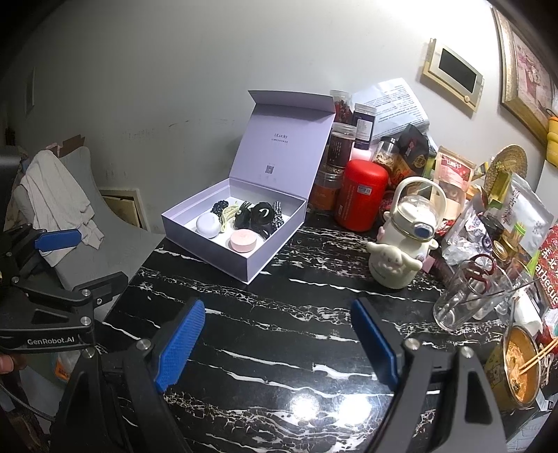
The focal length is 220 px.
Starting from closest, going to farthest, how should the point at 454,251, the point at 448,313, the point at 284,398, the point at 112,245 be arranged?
the point at 284,398 → the point at 448,313 → the point at 454,251 → the point at 112,245

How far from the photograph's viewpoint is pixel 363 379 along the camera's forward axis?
22.5cm

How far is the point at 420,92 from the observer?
0.408 meters

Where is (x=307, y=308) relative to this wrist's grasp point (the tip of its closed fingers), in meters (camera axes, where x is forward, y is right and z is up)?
(0.190, 0.046, -0.068)

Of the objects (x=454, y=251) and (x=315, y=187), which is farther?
(x=315, y=187)

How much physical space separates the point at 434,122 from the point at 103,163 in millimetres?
1372

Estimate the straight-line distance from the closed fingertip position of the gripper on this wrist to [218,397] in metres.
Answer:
0.182

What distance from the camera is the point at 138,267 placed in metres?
0.698

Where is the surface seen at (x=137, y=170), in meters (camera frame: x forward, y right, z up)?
(0.753, -0.607, 0.308)

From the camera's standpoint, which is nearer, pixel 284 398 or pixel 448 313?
pixel 284 398

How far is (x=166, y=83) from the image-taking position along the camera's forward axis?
0.524 m

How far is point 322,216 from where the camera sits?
533 millimetres

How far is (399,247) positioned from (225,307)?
0.284 meters

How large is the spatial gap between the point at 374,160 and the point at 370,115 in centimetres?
11.9

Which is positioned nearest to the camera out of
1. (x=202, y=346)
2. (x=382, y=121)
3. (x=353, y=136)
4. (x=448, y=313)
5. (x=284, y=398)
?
(x=284, y=398)

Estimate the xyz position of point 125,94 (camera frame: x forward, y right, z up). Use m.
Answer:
(0.545, -0.610, 0.592)

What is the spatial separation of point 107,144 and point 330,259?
3.466 feet

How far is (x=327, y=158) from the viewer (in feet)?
1.559

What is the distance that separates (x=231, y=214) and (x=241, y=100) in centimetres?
37.5

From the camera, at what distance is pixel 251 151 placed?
0.511 m

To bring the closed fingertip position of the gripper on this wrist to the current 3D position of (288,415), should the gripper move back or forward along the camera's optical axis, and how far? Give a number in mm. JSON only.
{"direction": "forward", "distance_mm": 61}

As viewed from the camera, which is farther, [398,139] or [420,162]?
[398,139]

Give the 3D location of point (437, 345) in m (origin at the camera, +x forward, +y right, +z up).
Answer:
(0.253, 0.271, -0.177)

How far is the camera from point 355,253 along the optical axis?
0.431 meters

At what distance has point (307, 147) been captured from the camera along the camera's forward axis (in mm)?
455

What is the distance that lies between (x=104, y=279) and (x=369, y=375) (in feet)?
1.037

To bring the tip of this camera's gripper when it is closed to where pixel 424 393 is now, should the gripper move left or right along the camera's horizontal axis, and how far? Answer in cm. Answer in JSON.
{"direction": "right", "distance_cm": 4.8}
